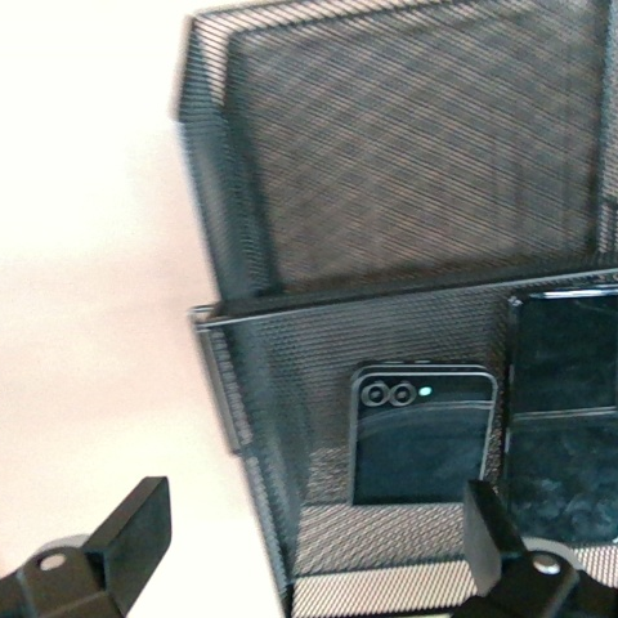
[request] Which side of the small squarish black phone at pixel (422, 435) needs a block so the long thin black phone at pixel (582, 406) can't slide sideways into it, right or left, from the camera's view?
A. right B. left
[reply] A
[request] From the camera's view, which side of the long thin black phone at pixel (582, 406) should you push, left or right, to slide it away from the small squarish black phone at pixel (422, 435)?
A. right B. left
[reply] B
